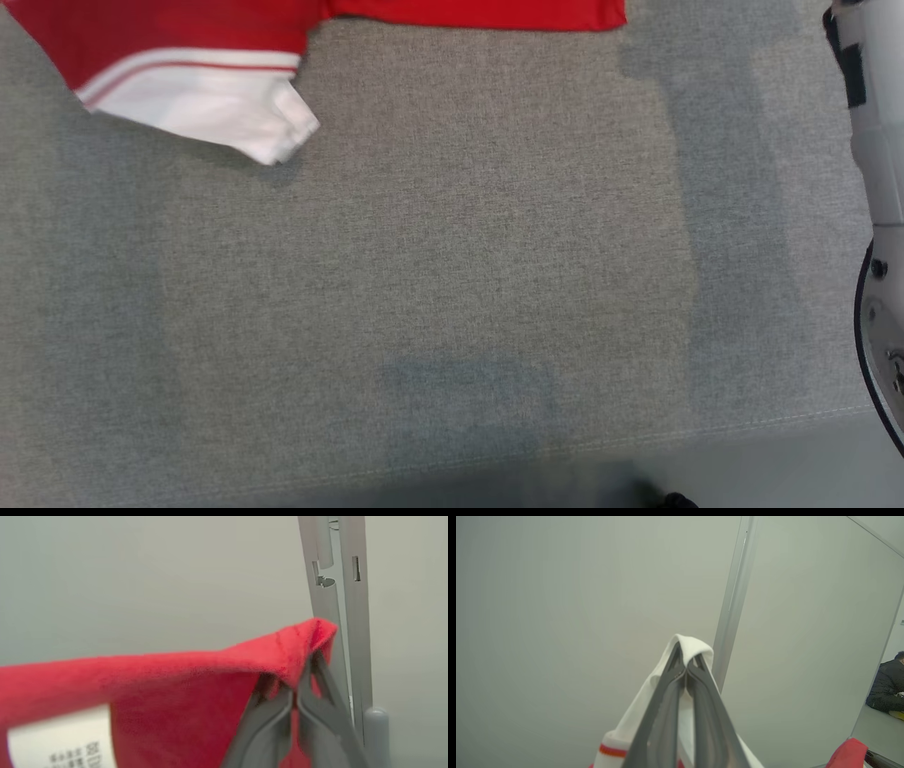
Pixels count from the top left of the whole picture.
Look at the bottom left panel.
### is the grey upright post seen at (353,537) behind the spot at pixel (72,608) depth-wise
No

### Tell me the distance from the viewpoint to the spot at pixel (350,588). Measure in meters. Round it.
0.46 m

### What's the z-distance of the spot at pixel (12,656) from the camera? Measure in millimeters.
763 mm

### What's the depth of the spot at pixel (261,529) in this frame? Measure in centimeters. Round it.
45 cm

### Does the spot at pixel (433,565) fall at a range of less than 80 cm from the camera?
Yes

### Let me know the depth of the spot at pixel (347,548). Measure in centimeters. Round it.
43 cm

